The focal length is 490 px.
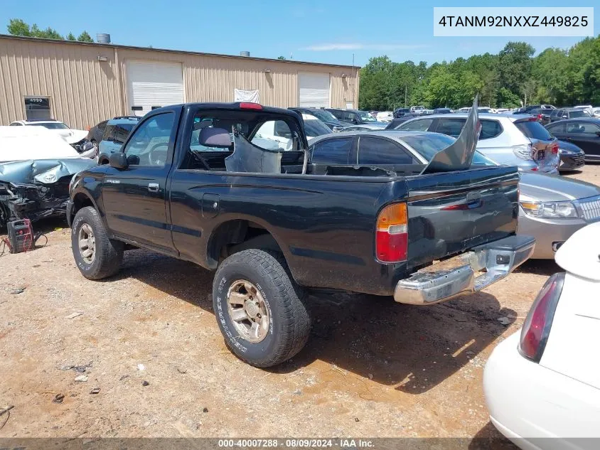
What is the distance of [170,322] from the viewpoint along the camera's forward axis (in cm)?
446

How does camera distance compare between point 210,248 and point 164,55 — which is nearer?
point 210,248

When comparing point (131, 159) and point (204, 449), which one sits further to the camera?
point (131, 159)

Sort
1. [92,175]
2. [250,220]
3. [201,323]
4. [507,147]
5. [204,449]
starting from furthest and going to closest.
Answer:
[507,147] → [92,175] → [201,323] → [250,220] → [204,449]

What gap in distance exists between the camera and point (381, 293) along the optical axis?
2.85 meters

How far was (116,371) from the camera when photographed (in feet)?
11.8

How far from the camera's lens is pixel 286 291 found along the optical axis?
329cm

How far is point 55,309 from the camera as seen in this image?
4783 millimetres

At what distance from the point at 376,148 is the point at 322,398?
4225 mm

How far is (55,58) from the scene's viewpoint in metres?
23.0

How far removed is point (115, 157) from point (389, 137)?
139 inches

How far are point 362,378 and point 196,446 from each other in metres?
1.26

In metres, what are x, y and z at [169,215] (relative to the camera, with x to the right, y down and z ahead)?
(-1.12, -0.08, 4.18)

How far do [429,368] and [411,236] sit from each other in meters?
1.27

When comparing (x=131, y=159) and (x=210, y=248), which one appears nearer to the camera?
(x=210, y=248)

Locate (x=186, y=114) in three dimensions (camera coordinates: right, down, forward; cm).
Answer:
(-99, -97, 426)

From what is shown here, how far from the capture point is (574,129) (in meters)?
16.3

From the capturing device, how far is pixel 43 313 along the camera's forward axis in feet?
15.4

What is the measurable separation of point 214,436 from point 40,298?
10.4 ft

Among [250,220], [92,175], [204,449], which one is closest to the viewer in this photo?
[204,449]

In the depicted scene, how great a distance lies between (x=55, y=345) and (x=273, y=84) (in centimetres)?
2922

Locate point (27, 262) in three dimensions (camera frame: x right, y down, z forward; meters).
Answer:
(-3.59, 0.50, 6.40)

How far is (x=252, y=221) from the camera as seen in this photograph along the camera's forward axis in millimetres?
3521
